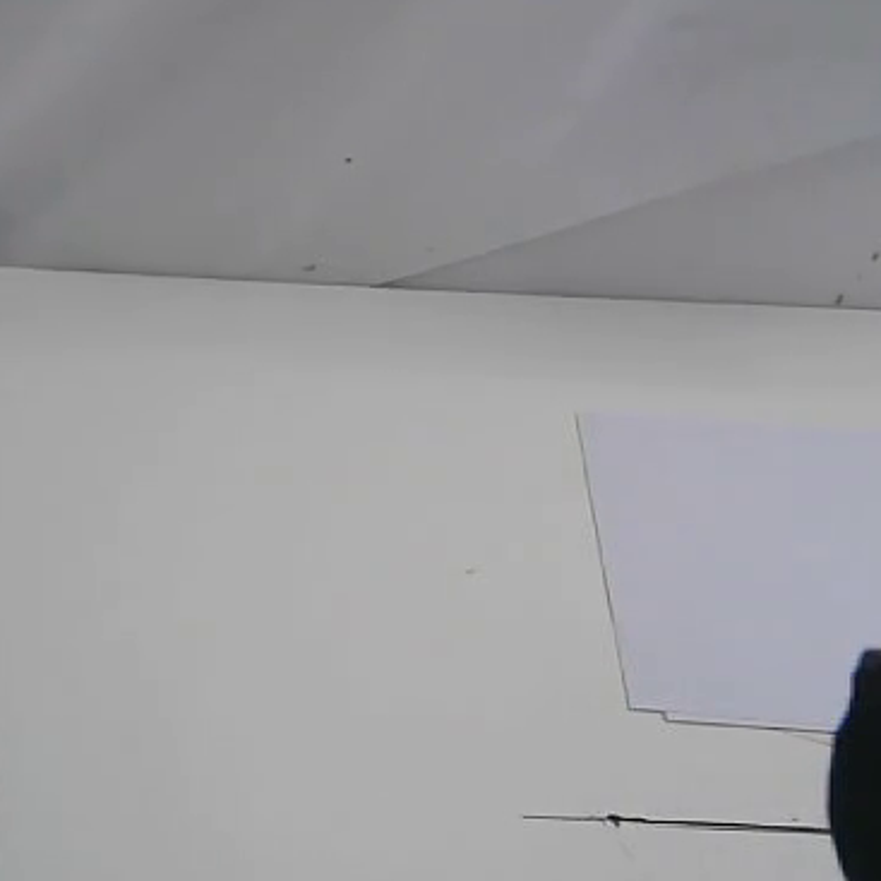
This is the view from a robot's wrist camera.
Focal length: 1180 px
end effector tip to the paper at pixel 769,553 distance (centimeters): 39.9
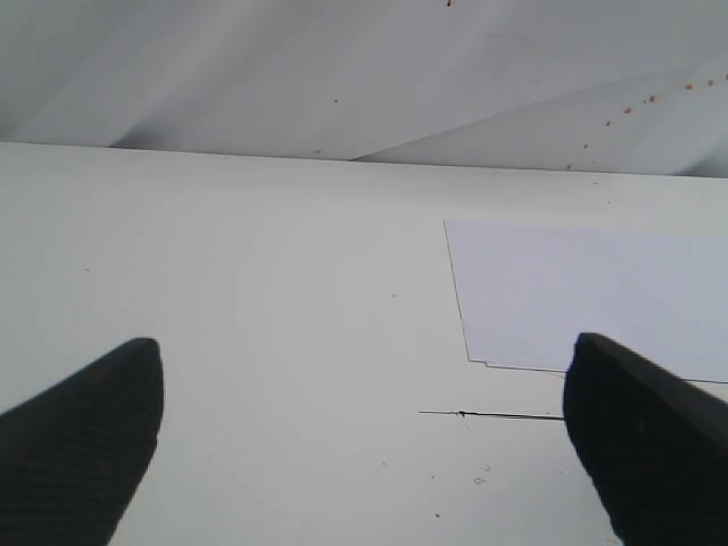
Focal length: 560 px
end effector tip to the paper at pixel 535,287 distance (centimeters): 39.9
